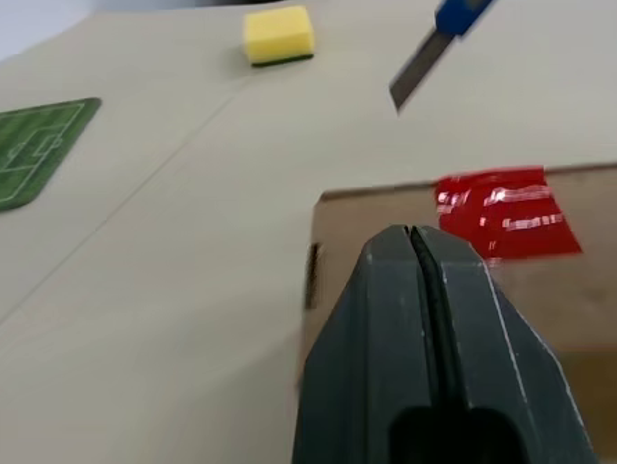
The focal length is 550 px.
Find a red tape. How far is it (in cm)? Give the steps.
Position in the image: (505, 212)
Edge pixels: (439, 220), (559, 209)
Apparent size = √((559 − 439)² + (220 − 209)²) = 121 px
Physical size ≈ 4.4 cm
Distance = focal length × physical size ÷ apparent size = 550 × 4.4 ÷ 121 = 20.0 cm
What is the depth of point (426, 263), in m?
0.076
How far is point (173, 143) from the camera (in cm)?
43.5
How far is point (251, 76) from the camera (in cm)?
54.3
